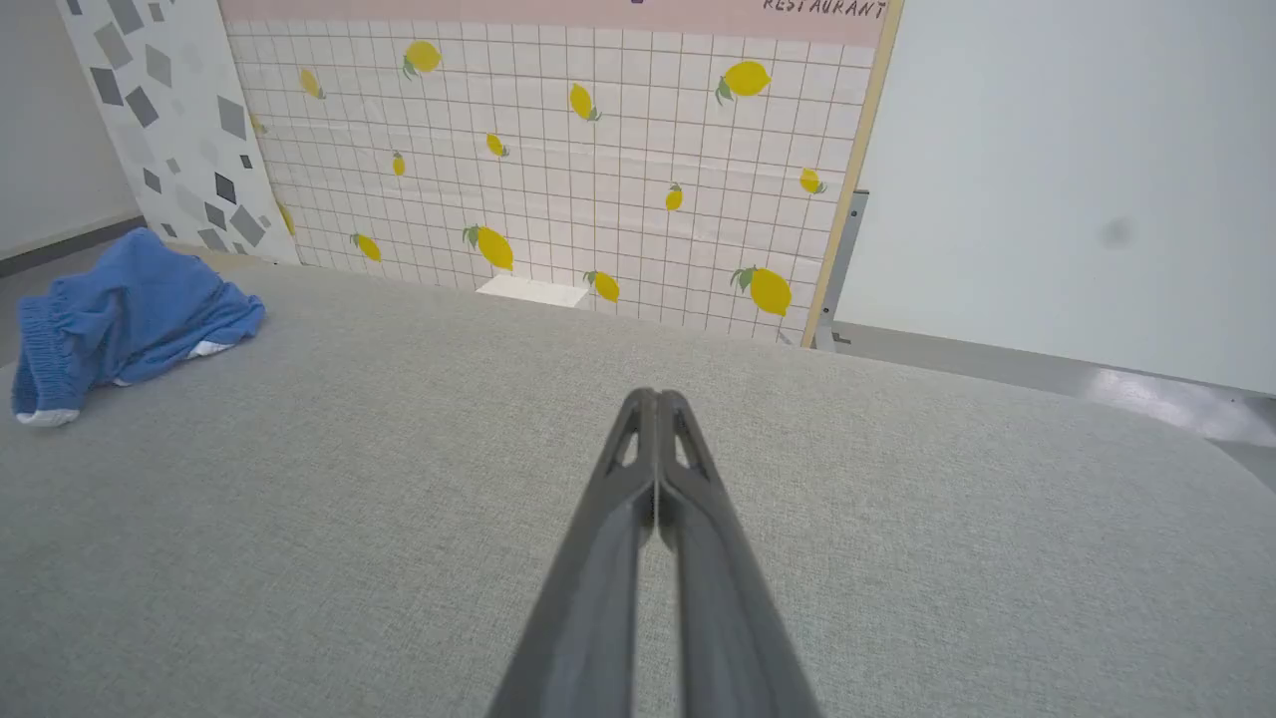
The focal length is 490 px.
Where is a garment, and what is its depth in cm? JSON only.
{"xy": [148, 312], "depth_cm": 35.0}
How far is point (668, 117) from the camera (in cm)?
82.8
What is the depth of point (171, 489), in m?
0.28
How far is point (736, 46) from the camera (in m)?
0.75
